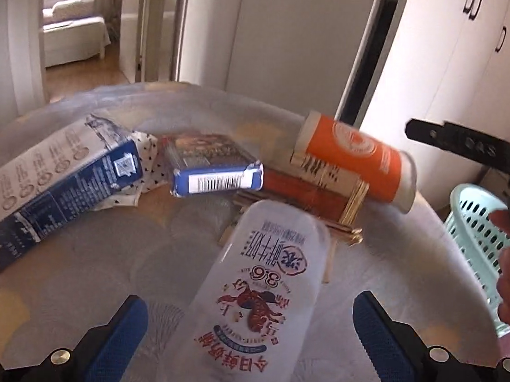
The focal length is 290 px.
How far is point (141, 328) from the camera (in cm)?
10.0
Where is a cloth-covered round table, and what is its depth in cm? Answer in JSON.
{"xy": [20, 308], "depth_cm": 12.2}
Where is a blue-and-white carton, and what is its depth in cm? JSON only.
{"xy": [52, 192], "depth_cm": 13.9}
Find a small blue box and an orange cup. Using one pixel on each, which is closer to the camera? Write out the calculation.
Small blue box: pixel (214, 171), depth ≈ 16.7 cm
Orange cup: pixel (358, 158), depth ≈ 22.5 cm
Depths: 16.7 < 22.5
Answer: small blue box
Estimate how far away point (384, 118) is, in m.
0.558
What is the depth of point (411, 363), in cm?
6.5
